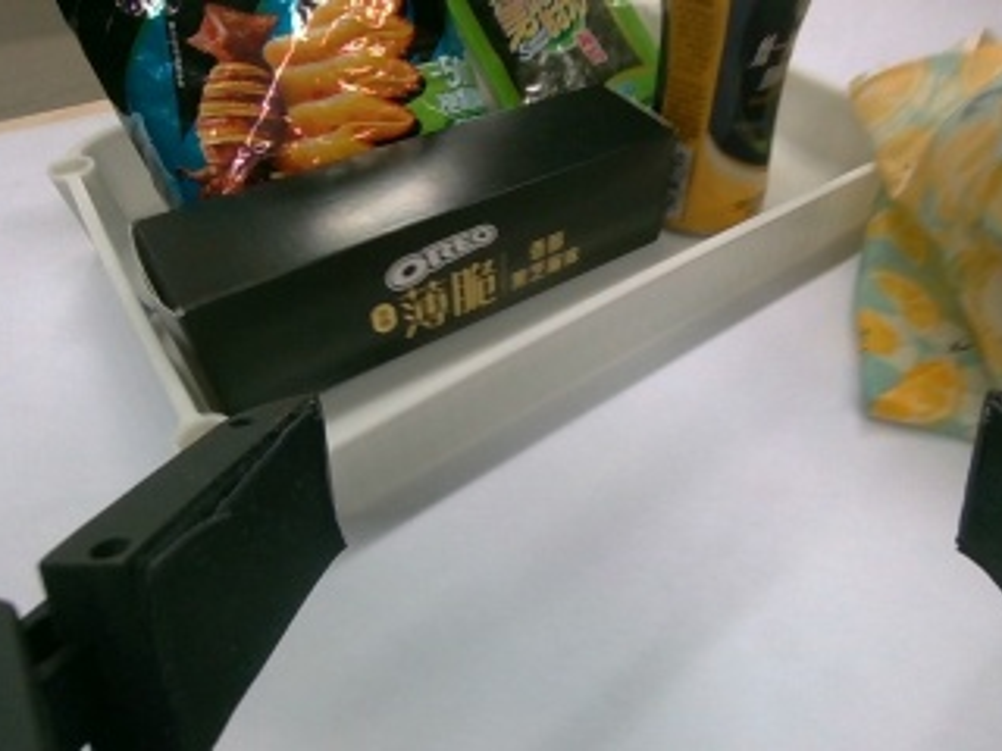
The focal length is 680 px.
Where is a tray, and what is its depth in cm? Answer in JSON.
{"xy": [433, 414], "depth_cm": 19.9}
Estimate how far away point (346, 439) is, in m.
0.183
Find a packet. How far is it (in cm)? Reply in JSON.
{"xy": [258, 86], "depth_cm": 23.7}
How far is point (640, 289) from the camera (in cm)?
22.8
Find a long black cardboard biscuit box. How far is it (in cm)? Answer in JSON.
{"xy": [314, 273], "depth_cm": 20.1}
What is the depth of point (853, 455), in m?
0.232
